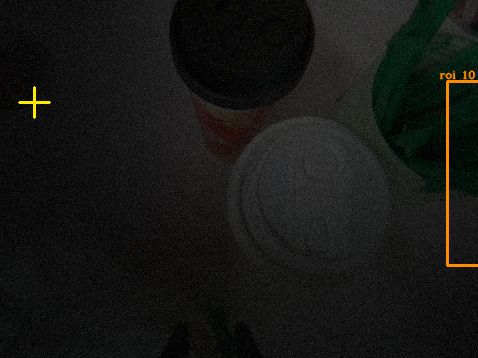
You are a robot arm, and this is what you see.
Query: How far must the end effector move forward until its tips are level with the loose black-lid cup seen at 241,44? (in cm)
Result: ~9.1 cm
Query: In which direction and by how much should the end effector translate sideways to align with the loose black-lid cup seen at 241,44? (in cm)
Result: 1.5 cm to the right
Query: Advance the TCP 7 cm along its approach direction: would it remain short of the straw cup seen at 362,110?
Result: Yes
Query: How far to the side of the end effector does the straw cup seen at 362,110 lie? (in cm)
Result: 10.0 cm to the right
